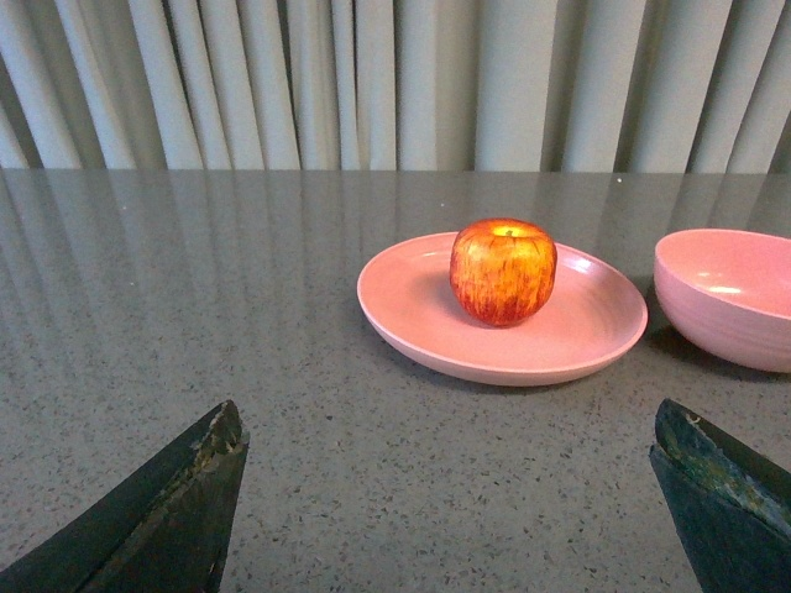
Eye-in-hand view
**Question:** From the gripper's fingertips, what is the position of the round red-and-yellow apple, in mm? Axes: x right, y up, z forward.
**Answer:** 56, 48, 191

